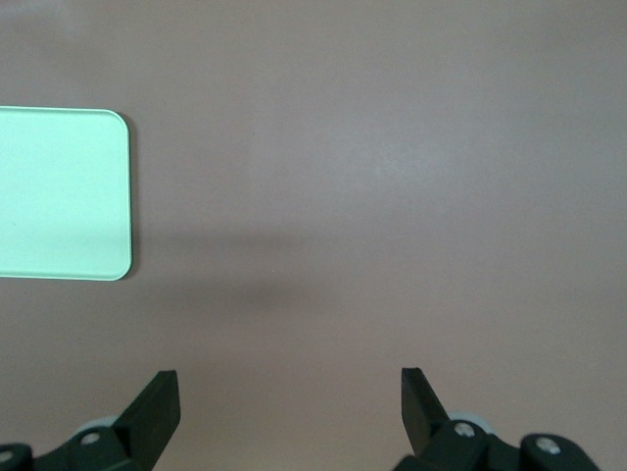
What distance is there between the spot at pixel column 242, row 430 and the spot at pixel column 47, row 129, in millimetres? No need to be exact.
580 mm
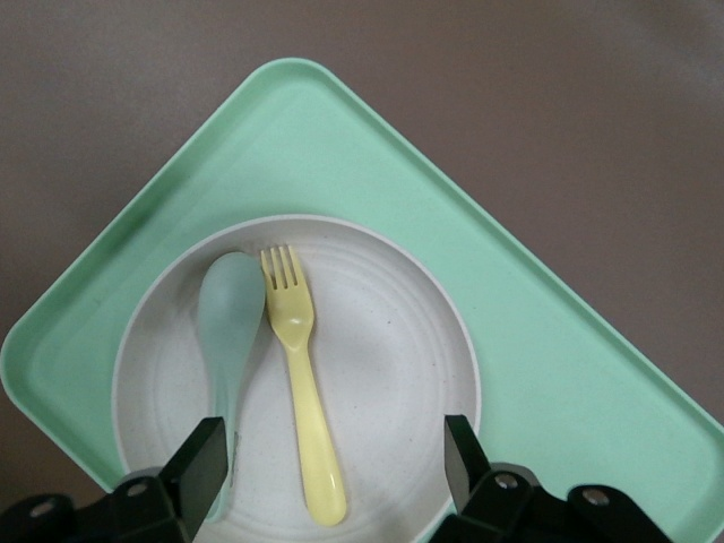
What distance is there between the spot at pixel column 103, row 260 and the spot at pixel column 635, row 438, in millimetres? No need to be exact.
336 mm
